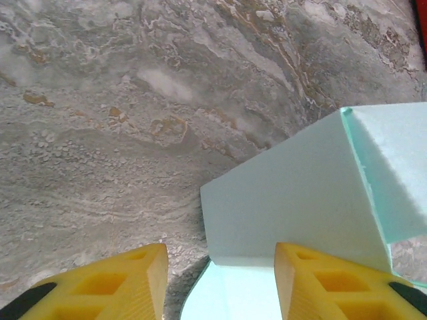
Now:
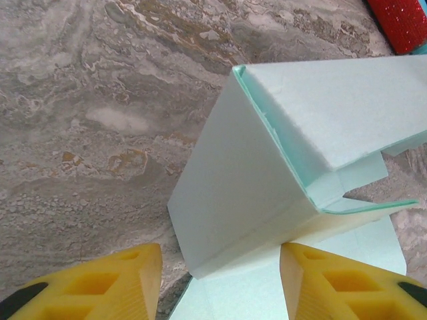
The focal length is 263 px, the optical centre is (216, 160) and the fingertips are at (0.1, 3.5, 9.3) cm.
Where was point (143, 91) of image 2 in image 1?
[193, 59]
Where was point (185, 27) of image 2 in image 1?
[243, 1]
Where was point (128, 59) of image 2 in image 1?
[185, 23]
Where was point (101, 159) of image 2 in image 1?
[144, 121]
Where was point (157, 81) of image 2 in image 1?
[209, 52]
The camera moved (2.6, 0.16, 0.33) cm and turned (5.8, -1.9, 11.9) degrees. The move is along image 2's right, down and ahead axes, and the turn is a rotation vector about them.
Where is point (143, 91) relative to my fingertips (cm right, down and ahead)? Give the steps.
In image 1: (193, 59)
Lens distortion: small
With the camera's turn undone = (193, 59) rotated by (-5.8, 1.9, -11.9) degrees = (185, 94)
Shift in x = 185 − 143 = 42 px
Pixels from centre = 185 − 216 = -31 px
Depth = (focal length × move right − pixels from centre × move ahead) / shift = (263 × 2.6 − (-31) × 0.33) / 42 = (683.8 − (-10.23)) / 42 = 694.03 / 42 = 16.5 cm
Right of the camera = (x − centre x) × depth / focal length = (143 − 216) × 16.5 / 263 = -4.6 cm
Down from the camera = (y − centre y) × depth / focal length = (91 − 160) × 16.5 / 263 = -4.3 cm
Offset = (right, down, depth) − fingertips = (-4.6, -4.3, 16.5) − (0.1, 3.5, 9.3) = (-4.7, -7.8, 7.2) cm
Would the fingertips close on that exact spot? no
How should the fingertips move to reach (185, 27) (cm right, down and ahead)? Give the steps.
In image 1: (243, 1)
Lens distortion: small
With the camera's turn undone = (243, 1) rotated by (-5.8, 1.9, -11.9) degrees = (221, 32)
Shift in x = 221 − 185 = 36 px
Pixels from centre = 221 − 216 = 5 px
Depth = (focal length × move right − pixels from centre × move ahead) / shift = (263 × 2.6 − 5 × 0.33) / 36 = (683.8 − 1.65) / 36 = 682.15 / 36 = 18.9 cm
Right of the camera = (x − centre x) × depth / focal length = (185 − 216) × 18.9 / 263 = -2.2 cm
Down from the camera = (y − centre y) × depth / focal length = (27 − 160) × 18.9 / 263 = -9.6 cm
Offset = (right, down, depth) − fingertips = (-2.2, -9.6, 18.9) − (0.1, 3.5, 9.3) = (-2.3, -13.1, 9.6) cm
Would the fingertips close on that exact spot? no
